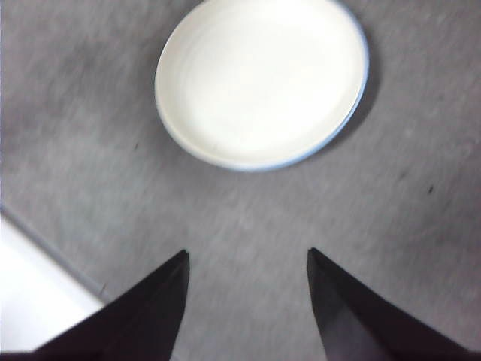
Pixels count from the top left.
Distance and direction, both horizontal and vertical, from the gripper's aim to the white plate located at (261,78)?
Right: 1.5 centimeters and up: 4.2 centimeters
55 centimeters forward along the gripper axis — would that still leave it short of the white plate located at (261,78)? (Y/N)
N
